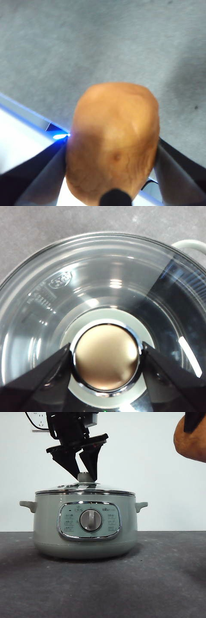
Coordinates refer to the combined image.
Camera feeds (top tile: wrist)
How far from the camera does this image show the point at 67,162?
0.370ft

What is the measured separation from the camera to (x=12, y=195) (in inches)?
2.58

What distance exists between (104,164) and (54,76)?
10.49 inches

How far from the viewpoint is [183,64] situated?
0.291 metres

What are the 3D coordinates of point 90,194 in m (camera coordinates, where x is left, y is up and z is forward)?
(0.006, -0.048, 0.102)

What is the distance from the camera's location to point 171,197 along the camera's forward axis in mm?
98

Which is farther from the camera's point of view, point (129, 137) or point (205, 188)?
point (129, 137)

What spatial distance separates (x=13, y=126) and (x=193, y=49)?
1.075 ft

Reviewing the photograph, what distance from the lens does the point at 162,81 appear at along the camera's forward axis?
0.298 metres

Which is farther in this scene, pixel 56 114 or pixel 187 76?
pixel 56 114

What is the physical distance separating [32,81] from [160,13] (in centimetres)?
24.0

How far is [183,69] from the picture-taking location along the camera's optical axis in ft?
0.955

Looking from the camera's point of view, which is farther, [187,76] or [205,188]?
[187,76]

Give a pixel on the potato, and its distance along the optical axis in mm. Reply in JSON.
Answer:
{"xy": [114, 142], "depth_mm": 94}

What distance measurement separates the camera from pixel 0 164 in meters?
0.356

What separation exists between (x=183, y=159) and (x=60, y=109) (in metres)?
0.264

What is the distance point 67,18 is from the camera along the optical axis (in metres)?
0.333

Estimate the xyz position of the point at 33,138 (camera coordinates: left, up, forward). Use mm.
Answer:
(121, -62, 346)
